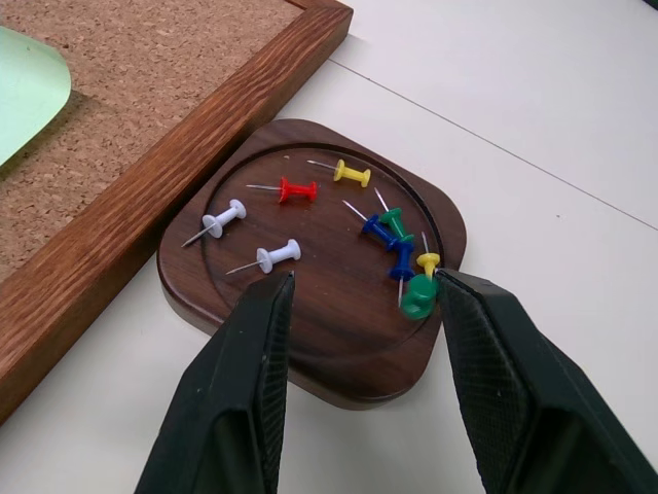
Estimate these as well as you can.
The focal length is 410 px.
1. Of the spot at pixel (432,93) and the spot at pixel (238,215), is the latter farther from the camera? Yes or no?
no
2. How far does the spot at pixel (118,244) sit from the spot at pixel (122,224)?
about 0.6 cm
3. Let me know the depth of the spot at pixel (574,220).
about 18.7 cm
